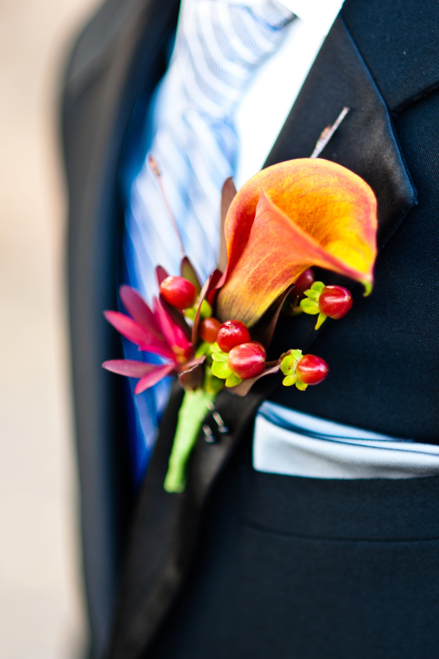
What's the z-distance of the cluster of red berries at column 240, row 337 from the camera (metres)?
0.172 metres from the camera.
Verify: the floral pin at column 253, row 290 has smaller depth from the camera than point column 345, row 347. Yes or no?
Yes
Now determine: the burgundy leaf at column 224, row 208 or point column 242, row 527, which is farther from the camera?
It would be point column 242, row 527.
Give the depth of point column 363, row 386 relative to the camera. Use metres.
Maybe 0.216 metres.
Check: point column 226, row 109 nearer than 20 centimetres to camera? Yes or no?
No
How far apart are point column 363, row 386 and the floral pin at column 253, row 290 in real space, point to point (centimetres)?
About 7.3 centimetres.
